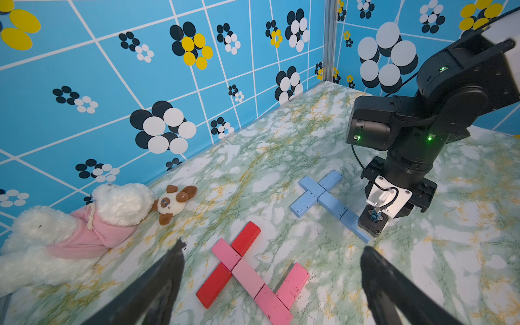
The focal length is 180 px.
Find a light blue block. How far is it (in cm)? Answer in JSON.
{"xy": [307, 183], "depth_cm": 45.5}
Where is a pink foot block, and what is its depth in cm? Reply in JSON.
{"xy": [291, 287], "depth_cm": 31.0}
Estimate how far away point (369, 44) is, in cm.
72.1
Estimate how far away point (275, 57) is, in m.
0.699
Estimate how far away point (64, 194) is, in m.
0.465
